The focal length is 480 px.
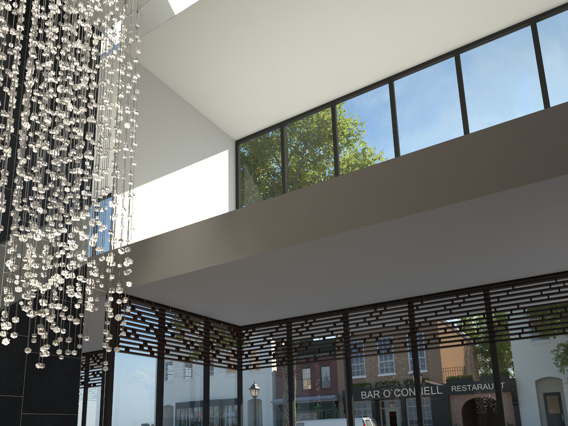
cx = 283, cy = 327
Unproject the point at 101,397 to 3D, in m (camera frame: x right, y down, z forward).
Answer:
(-1.90, 0.72, 4.98)

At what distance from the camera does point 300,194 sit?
4115 millimetres

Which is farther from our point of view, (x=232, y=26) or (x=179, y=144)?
(x=179, y=144)

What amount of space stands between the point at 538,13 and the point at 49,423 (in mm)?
6968

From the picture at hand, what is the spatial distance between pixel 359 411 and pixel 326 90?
447cm

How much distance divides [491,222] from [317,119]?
13.7 ft

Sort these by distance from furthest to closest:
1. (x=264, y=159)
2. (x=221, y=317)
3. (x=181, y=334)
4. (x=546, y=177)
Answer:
(x=264, y=159) → (x=221, y=317) → (x=181, y=334) → (x=546, y=177)

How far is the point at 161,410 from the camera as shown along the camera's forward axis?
18.3 feet

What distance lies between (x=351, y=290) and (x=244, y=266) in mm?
1444

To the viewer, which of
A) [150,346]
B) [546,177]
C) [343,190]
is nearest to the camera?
[546,177]

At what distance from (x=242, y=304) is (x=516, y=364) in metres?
3.17

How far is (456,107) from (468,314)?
2.66 m

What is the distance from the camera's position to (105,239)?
530 cm

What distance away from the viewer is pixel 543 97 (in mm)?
5409

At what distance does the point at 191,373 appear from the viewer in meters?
6.19

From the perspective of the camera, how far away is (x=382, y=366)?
19.4 ft

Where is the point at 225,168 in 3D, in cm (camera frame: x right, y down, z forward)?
(-92, -249, 749)

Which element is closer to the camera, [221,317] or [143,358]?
[143,358]

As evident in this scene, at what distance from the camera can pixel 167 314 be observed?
5811mm

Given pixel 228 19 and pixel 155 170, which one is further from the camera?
pixel 155 170

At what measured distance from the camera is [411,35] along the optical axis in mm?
5838

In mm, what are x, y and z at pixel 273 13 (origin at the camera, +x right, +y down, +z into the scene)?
(-117, -3602, 5471)

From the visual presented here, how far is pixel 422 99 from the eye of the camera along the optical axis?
6220 mm
